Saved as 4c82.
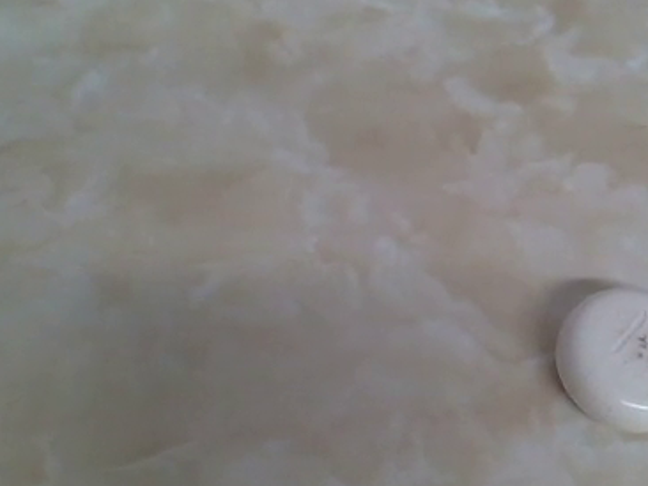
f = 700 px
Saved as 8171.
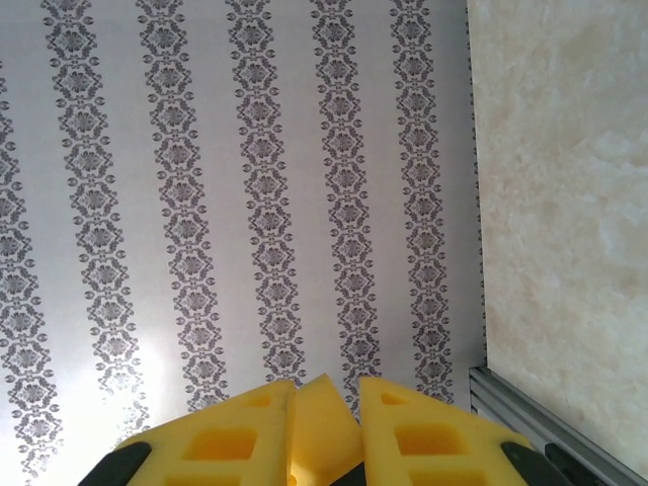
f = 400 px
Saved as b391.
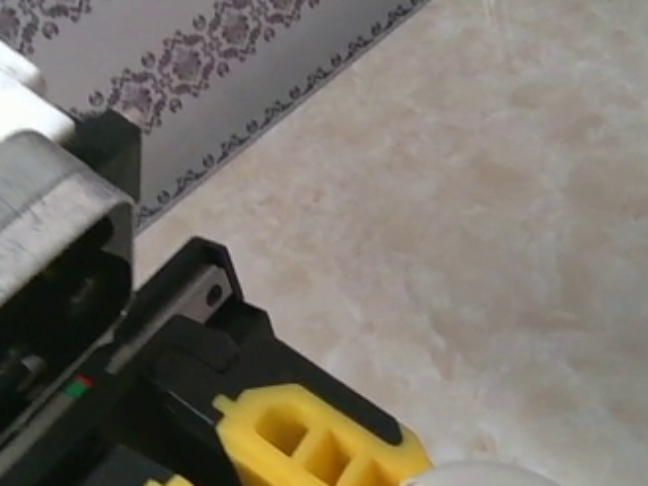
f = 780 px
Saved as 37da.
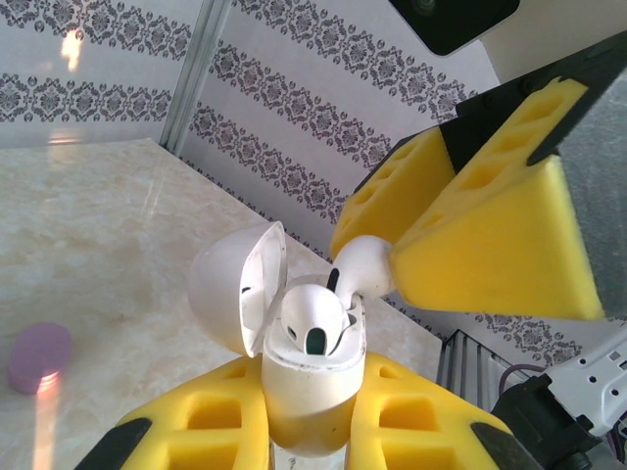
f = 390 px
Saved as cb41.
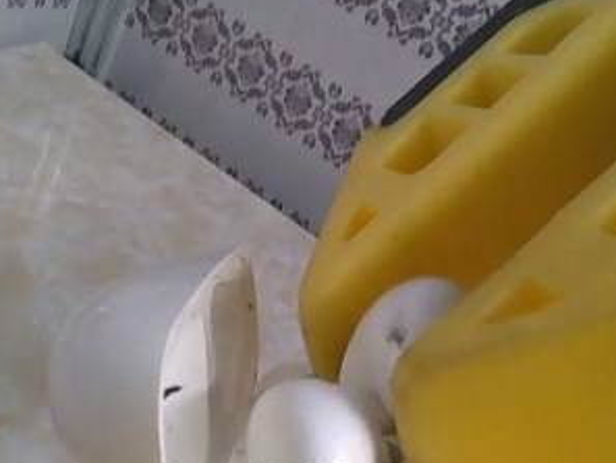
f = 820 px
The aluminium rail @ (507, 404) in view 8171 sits 615 mm from the camera.
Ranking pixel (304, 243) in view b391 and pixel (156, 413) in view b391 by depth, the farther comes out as pixel (304, 243) in view b391.
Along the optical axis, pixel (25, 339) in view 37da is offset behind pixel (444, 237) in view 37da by 237 mm.
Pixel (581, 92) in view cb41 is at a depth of 100 mm.
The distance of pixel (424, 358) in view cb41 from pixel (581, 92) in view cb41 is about 47 mm.
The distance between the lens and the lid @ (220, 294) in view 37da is 71 mm.
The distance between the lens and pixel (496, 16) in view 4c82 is 326 mm.
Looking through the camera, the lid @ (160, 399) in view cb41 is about 68 mm away.
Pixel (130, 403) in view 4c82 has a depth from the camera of 224 mm.
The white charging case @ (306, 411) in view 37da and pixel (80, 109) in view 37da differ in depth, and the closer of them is the white charging case @ (306, 411) in view 37da.
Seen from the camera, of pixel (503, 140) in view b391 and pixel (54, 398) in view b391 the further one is pixel (503, 140) in view b391.
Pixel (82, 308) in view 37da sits 398 mm from the camera.
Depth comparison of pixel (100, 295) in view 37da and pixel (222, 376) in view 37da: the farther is pixel (100, 295) in view 37da.
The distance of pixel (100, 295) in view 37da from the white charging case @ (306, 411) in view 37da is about 422 mm.
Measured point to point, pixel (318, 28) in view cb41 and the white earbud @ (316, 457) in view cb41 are 741 mm apart.
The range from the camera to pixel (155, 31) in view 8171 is 617 mm.
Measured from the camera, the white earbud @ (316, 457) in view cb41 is 71 mm away.
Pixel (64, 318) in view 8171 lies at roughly 635 mm from the camera.
